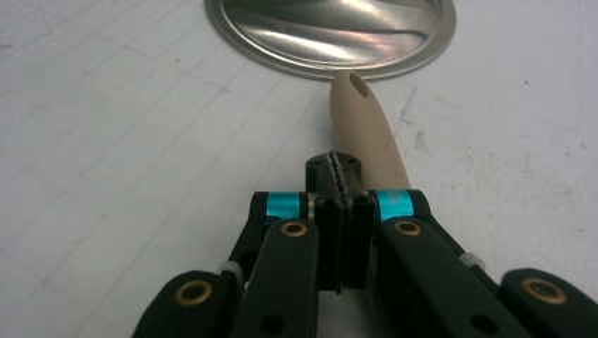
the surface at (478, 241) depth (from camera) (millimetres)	109
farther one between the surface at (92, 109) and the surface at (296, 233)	surface at (92, 109)
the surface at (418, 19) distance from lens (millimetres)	165
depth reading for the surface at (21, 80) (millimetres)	135
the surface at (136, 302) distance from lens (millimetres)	92
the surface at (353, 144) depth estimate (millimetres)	96
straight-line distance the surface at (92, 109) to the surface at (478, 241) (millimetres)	162
